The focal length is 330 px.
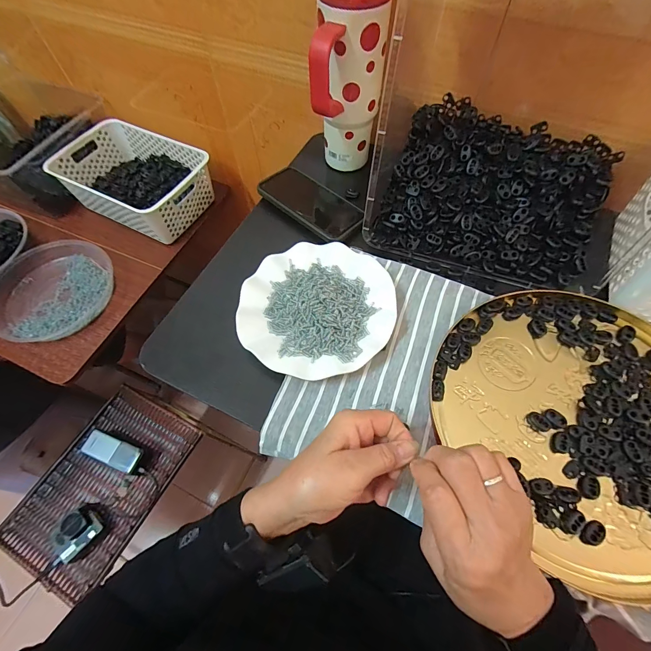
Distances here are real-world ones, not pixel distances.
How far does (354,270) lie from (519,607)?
345 millimetres

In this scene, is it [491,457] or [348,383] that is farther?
[348,383]

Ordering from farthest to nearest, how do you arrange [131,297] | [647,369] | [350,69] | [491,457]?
[131,297]
[350,69]
[647,369]
[491,457]

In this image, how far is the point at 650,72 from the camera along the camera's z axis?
14.34 inches

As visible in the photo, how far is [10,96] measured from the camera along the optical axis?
923 mm

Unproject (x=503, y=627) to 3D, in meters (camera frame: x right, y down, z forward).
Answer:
(0.119, 0.202, 0.224)

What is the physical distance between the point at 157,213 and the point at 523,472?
2.402 ft

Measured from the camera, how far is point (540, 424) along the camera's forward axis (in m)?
0.343

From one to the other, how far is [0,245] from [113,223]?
22.6cm

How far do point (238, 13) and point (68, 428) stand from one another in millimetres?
1201

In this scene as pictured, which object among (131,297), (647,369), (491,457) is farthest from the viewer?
(131,297)

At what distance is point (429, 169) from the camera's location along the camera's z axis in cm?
43.5

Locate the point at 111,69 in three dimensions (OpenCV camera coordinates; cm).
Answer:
(-50.3, -60.0, 78.5)

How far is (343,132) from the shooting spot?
489 millimetres

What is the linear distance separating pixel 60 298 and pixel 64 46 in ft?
1.857

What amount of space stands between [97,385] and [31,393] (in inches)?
10.14

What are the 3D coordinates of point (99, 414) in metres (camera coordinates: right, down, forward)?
(-0.524, 0.206, 0.776)

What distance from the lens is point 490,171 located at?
429mm

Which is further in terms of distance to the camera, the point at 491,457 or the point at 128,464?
the point at 128,464

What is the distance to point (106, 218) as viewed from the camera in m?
0.788

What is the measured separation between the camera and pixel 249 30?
1.714 ft

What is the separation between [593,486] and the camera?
31.3 cm

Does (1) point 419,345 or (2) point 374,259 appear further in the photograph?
(2) point 374,259
